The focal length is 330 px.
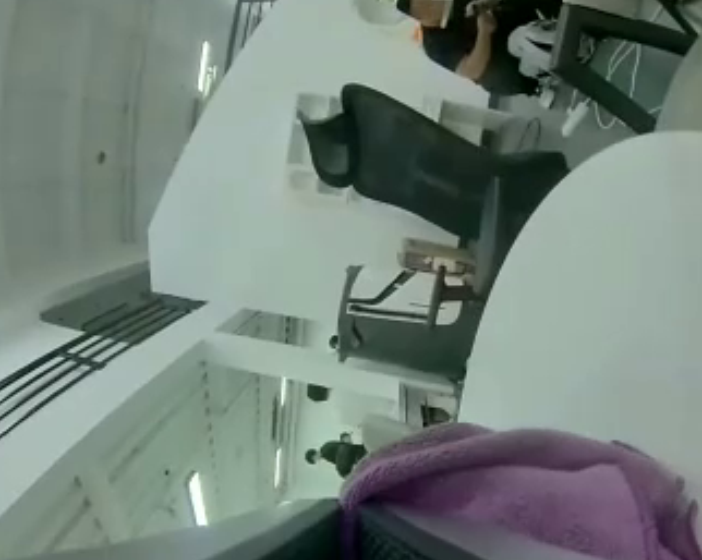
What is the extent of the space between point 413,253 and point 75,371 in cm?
362.6

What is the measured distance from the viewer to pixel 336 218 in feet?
12.237

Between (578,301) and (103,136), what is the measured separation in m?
5.627

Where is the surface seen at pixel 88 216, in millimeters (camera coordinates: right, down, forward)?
(-3659, -1034, 3987)

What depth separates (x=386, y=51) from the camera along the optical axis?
10.936 feet

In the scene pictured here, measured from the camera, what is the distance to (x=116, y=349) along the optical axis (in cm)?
313.7

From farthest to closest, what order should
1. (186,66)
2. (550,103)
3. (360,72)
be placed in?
(186,66) > (360,72) > (550,103)

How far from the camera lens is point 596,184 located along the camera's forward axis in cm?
25.9

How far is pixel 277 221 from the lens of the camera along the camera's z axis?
3.830 m

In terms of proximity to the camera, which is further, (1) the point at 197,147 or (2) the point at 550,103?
(1) the point at 197,147

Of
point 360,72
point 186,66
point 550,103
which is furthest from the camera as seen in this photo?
point 186,66

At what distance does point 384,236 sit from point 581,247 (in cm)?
345.2

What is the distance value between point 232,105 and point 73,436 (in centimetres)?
371.2

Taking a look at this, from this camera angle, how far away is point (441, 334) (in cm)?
234.2

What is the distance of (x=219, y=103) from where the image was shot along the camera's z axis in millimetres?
3712

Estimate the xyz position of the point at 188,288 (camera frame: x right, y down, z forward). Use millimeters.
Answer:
(-2182, 64, 4198)

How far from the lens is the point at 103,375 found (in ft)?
7.706

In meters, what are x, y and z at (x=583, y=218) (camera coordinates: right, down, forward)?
(0.213, -0.064, 0.272)

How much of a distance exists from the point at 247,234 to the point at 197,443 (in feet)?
9.036

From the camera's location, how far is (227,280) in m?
4.083

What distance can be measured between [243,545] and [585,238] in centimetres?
32.9

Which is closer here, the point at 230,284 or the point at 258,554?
the point at 258,554
